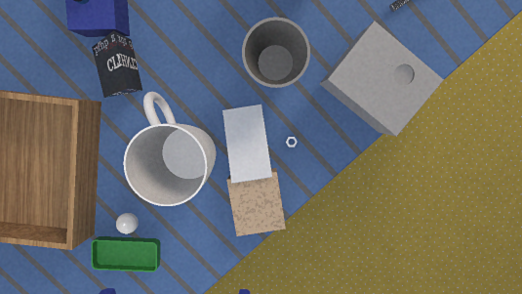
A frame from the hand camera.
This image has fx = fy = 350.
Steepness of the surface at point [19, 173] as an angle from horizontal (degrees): 0
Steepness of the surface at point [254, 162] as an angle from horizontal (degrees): 20
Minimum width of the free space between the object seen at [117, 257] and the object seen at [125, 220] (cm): 1.1
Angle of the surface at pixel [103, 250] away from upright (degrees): 90
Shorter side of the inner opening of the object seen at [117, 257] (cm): 3.7
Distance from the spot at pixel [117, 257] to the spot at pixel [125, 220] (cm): 6.7
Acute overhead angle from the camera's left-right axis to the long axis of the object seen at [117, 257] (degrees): 2
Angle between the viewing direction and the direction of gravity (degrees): 6
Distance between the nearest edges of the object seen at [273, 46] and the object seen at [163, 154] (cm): 8.3
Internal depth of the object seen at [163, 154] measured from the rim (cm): 9.9
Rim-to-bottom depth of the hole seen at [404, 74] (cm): 0.4
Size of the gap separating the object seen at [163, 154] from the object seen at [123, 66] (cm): 2.8
